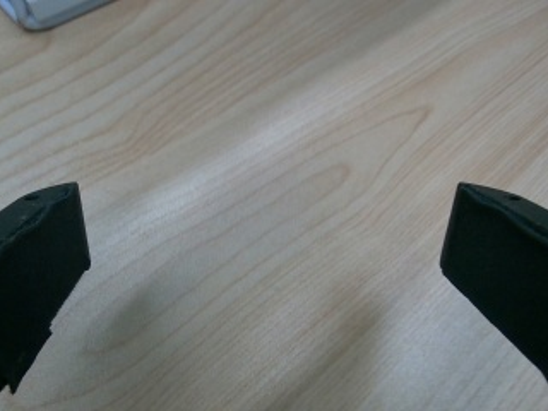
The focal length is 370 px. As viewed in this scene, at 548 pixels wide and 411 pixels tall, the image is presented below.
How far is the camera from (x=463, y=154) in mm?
153

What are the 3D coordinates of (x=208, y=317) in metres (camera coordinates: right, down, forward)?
(-0.020, 0.034, 0.111)

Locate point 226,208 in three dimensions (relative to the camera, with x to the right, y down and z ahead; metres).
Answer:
(-0.017, 0.001, 0.129)

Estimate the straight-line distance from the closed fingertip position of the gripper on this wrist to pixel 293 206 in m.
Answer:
0.022

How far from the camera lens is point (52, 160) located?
128 mm

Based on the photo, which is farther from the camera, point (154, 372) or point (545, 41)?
point (545, 41)

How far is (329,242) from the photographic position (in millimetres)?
127

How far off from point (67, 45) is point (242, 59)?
7.6 cm

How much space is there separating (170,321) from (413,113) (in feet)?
0.411

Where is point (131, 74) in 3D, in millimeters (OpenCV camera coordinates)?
(-59, -54, 149)

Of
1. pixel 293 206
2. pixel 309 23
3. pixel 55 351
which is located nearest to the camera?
pixel 55 351

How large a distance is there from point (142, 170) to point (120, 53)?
60 millimetres

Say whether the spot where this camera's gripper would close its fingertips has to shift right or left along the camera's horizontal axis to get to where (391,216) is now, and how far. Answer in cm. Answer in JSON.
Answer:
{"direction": "right", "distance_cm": 4.1}

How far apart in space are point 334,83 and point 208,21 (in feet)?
0.215

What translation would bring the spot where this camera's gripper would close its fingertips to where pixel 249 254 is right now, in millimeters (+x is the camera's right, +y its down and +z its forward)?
(-8, 14, 10)

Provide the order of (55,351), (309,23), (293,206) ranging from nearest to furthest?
(55,351), (293,206), (309,23)

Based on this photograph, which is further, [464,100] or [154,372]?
[464,100]

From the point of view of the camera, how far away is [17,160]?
0.126 meters

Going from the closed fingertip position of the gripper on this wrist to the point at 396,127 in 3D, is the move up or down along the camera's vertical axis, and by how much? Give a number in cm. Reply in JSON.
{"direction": "up", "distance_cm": 3.4}

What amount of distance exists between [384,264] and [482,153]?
0.220 ft

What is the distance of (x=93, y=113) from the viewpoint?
139 mm

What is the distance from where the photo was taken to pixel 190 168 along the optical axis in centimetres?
13.4

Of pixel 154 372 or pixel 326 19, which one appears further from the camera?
pixel 326 19

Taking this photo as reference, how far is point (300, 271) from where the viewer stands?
122 millimetres

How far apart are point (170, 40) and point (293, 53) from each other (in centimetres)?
5.5

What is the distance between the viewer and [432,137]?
15.5cm

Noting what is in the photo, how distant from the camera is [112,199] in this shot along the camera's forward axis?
4.88 inches
